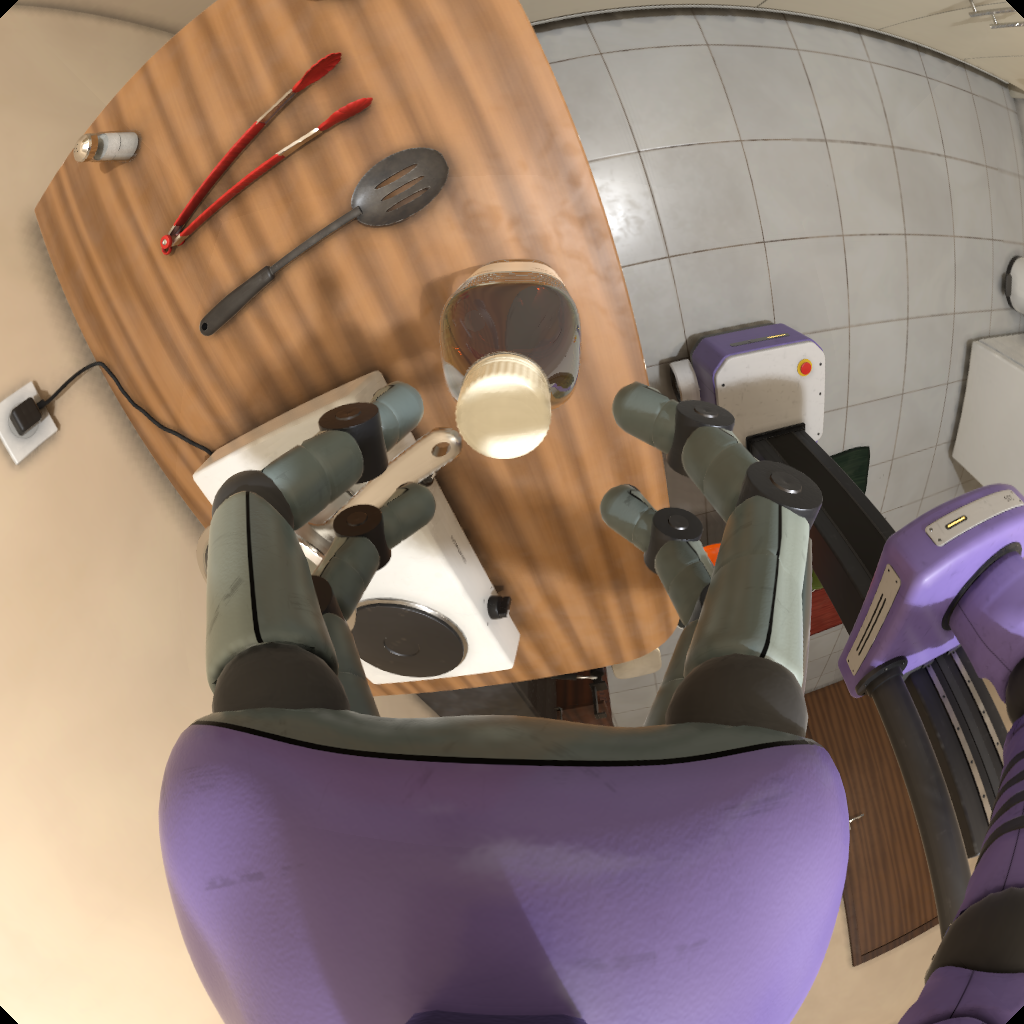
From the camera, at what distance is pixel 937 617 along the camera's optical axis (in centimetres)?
33.9

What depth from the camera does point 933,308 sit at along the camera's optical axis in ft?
2.84

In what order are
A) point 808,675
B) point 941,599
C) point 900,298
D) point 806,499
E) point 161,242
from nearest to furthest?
1. point 806,499
2. point 161,242
3. point 941,599
4. point 900,298
5. point 808,675

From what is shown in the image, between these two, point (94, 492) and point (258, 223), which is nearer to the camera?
point (258, 223)

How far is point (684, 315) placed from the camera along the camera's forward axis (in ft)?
3.42

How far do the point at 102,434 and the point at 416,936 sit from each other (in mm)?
720

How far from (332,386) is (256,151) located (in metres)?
0.28

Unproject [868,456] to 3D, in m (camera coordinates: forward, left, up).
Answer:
(1.261, -1.393, 0.217)

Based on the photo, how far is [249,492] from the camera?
7.2 centimetres

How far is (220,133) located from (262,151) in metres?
0.07

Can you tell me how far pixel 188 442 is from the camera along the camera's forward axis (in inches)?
18.35

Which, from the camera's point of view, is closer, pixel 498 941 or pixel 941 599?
pixel 498 941

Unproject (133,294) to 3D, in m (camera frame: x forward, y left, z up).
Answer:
(0.337, 0.474, 0.272)

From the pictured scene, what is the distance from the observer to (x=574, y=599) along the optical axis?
24.82 inches

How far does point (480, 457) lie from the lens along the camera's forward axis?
48.5 centimetres

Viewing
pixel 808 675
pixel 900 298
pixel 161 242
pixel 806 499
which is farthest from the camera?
pixel 808 675

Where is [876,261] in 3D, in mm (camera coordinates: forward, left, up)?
(831, -1144, 786)

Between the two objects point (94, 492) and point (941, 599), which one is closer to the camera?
point (941, 599)

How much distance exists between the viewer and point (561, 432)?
462 mm

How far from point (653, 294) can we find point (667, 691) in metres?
1.17

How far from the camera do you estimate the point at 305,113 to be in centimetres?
24.6

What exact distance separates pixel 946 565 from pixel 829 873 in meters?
0.51
